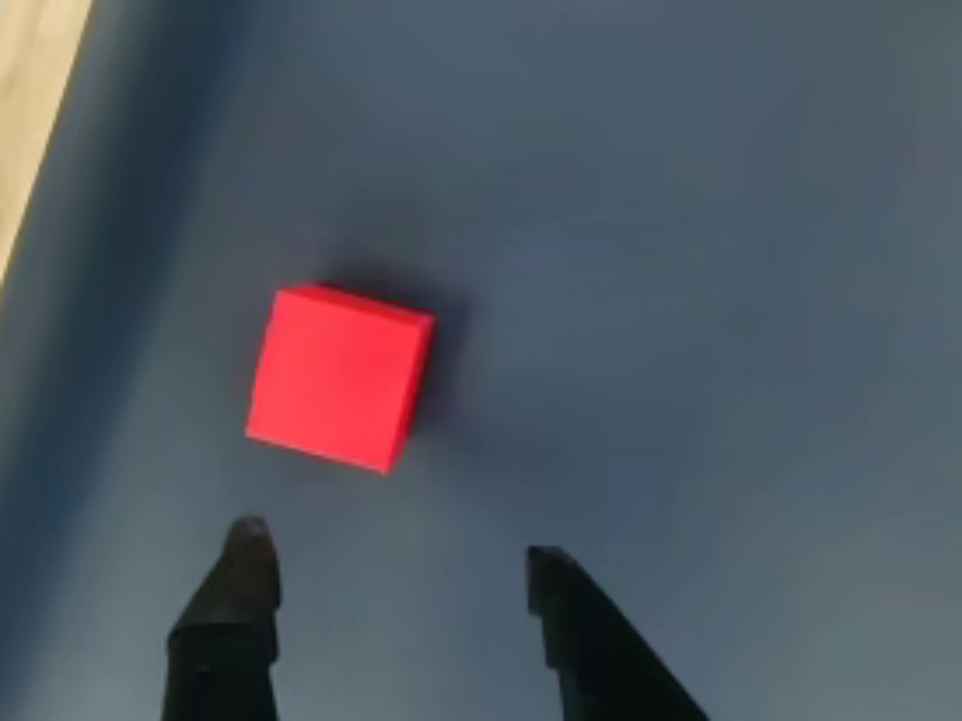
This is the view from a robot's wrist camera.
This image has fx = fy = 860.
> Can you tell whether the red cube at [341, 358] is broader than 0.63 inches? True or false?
True.
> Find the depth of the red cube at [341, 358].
6.9 inches.
